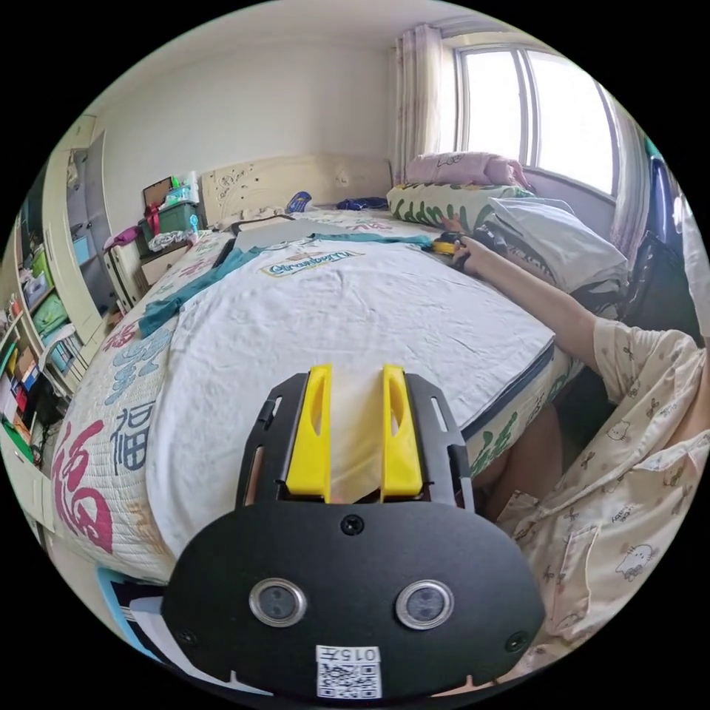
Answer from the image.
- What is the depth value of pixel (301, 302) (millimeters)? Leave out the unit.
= 363
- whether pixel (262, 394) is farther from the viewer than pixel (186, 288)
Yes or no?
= No
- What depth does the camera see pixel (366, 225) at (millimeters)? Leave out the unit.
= 1029
